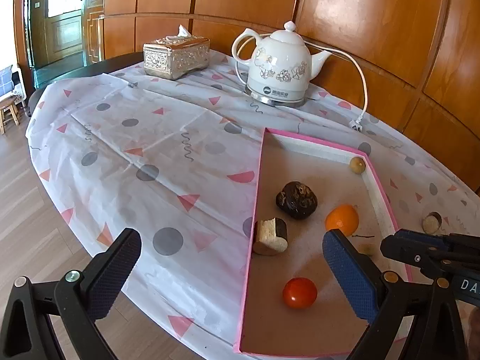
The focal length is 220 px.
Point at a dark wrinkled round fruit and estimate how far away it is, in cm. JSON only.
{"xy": [297, 199], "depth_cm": 23.0}
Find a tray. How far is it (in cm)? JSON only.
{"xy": [328, 328], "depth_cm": 14.2}
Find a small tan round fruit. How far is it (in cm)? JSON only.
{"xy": [357, 165], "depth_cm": 31.0}
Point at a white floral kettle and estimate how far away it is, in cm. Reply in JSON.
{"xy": [281, 65], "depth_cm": 41.5}
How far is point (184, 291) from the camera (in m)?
0.169
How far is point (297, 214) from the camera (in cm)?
22.6
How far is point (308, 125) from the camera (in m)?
0.385
